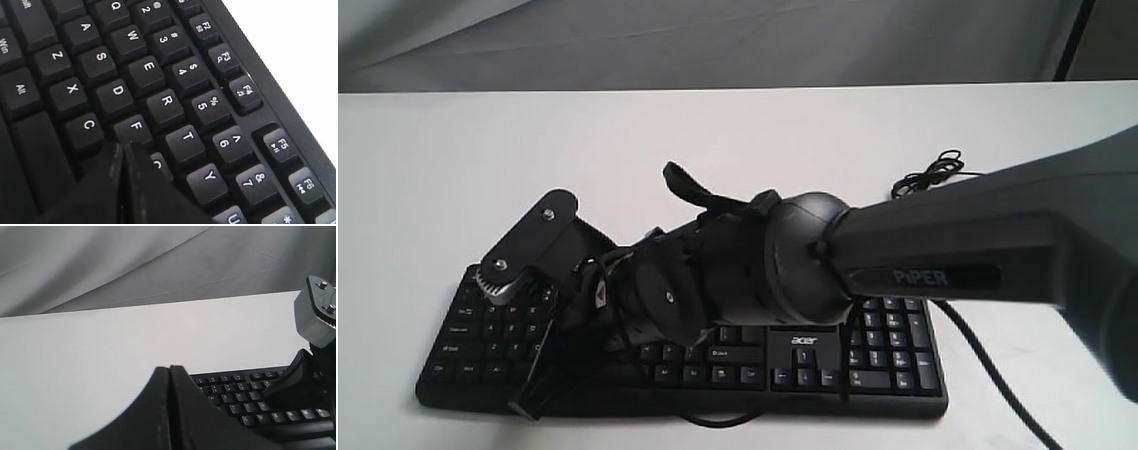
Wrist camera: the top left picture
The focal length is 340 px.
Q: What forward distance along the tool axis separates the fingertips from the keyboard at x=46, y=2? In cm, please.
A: Approx. 8.0 cm.
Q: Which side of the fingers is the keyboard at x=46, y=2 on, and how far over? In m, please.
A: Looks like 0.038 m to the left.
